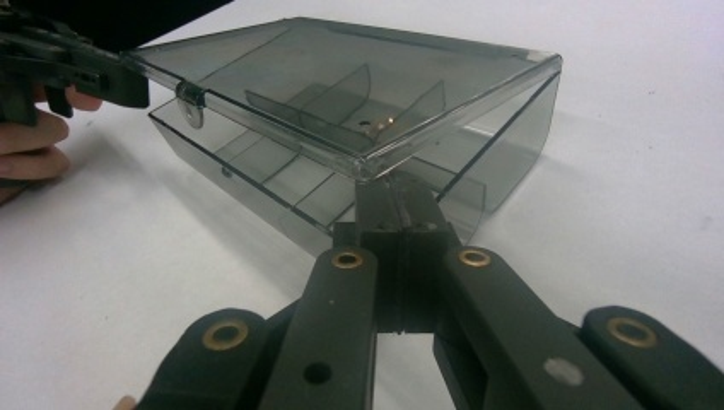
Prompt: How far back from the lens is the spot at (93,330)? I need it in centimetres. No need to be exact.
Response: Around 17 cm.

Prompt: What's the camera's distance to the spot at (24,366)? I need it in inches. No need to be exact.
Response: Looks like 6 in.

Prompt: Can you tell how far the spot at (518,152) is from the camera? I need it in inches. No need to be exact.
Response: The spot at (518,152) sits about 6 in away.

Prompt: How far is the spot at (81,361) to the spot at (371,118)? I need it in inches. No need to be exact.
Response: I'd say 6 in.

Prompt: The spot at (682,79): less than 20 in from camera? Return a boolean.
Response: True

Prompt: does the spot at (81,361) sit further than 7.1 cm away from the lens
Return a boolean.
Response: True

